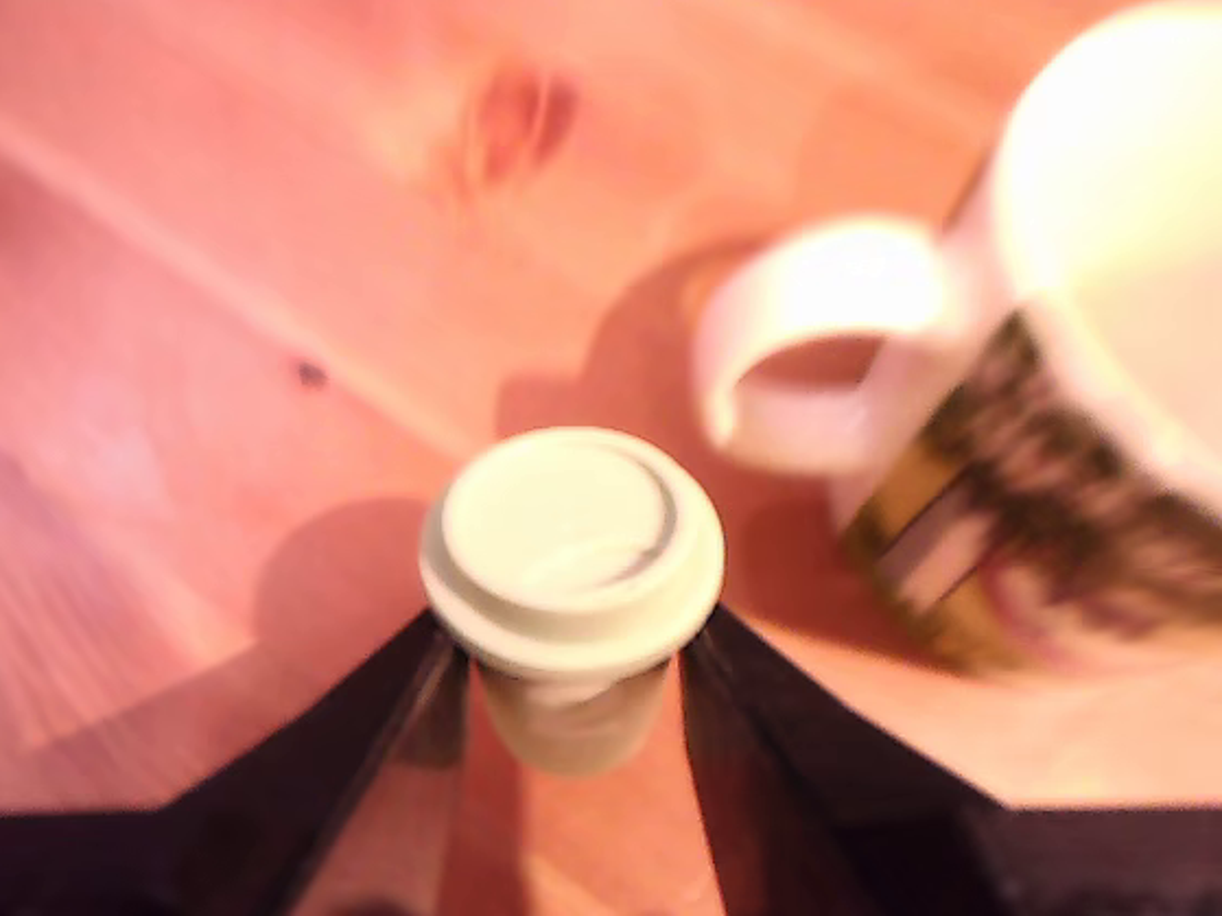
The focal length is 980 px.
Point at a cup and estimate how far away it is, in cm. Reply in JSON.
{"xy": [573, 556], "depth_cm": 11.0}
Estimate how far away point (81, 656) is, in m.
0.16
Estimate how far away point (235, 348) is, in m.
0.19
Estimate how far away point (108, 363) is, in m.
0.19
